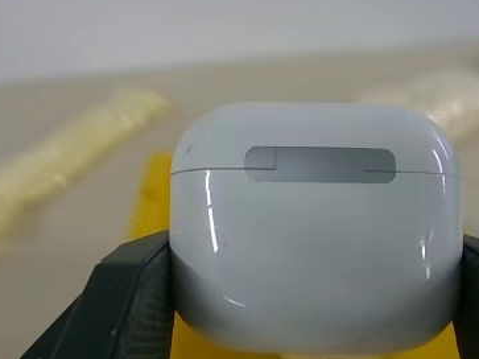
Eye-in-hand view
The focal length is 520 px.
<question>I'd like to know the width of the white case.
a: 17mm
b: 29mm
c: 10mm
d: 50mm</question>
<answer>d</answer>
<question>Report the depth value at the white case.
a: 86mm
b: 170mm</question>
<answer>a</answer>
